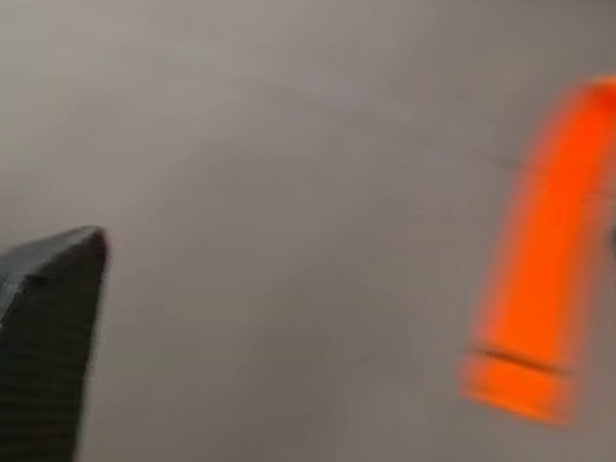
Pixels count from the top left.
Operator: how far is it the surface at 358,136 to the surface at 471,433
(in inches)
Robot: Roughly 4.6 inches
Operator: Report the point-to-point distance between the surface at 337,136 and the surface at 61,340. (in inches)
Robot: Roughly 7.9 inches
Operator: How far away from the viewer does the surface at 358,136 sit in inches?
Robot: Roughly 10.8 inches
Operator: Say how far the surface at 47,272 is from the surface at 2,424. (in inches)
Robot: Roughly 0.7 inches
